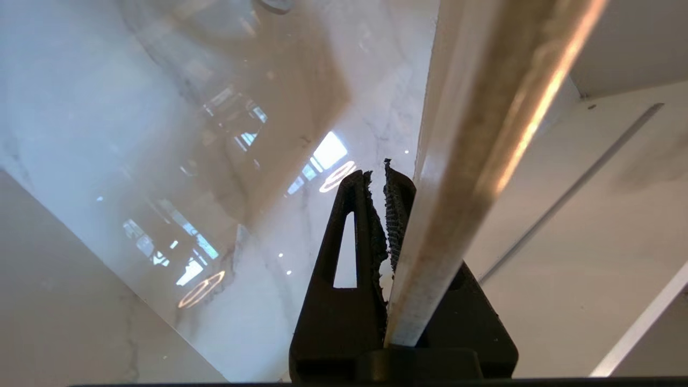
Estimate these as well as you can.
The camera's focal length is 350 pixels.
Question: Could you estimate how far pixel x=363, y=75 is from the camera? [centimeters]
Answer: 32.8 cm

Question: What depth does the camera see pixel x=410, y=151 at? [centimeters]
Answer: 35.0 cm

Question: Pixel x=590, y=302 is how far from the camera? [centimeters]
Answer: 21.3 cm

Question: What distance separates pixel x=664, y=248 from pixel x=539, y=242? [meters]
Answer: 0.078 m

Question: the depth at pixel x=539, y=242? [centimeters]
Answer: 28.0 cm

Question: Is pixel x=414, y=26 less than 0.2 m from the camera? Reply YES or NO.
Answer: NO

